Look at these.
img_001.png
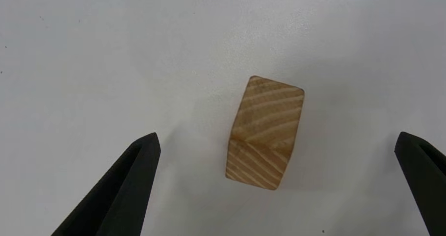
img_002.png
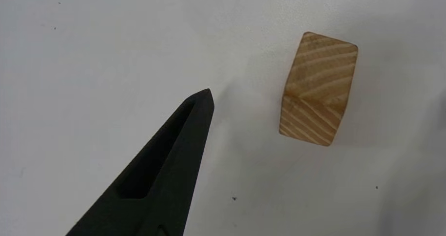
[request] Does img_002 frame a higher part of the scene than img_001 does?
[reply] no
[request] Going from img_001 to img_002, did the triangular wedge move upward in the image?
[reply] yes
